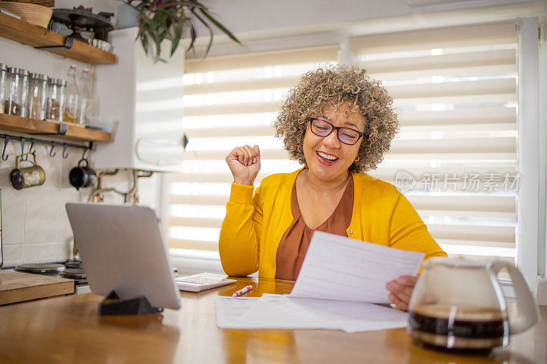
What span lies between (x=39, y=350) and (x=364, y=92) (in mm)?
1323

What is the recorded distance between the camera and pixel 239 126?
2926 millimetres

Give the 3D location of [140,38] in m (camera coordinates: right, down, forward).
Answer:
(-0.73, -0.79, 2.60)

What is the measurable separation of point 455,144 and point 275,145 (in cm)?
102

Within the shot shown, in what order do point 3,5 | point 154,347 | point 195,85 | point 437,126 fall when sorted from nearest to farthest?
point 154,347 < point 3,5 < point 437,126 < point 195,85

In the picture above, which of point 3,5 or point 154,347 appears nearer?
point 154,347

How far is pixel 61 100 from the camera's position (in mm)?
2344

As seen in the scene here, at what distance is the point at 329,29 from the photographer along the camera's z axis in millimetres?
2668

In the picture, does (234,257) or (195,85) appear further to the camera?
(195,85)

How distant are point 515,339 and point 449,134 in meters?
1.77

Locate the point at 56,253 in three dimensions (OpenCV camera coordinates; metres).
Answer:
(-1.15, 0.38, 2.52)

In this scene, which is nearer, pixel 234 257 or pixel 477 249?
pixel 234 257

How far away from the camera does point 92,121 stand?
98.9 inches

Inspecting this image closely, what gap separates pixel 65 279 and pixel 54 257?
1.10 metres

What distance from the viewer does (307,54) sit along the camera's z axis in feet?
9.09

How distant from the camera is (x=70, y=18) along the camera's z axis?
2391mm

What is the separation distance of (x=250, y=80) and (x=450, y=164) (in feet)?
4.14

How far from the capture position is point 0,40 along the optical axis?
2.21 meters

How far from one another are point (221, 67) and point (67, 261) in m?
1.46

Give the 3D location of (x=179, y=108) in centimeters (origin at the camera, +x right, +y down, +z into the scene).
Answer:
(-58, -45, 291)

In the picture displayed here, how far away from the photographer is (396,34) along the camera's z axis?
2545 millimetres

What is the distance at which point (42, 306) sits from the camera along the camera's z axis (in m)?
1.01

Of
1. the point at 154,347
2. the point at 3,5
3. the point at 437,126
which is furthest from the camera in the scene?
the point at 437,126
